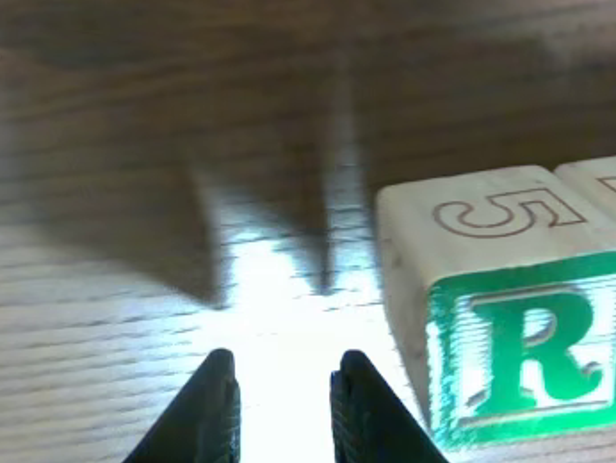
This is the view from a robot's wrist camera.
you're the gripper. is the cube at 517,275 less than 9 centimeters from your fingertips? Yes
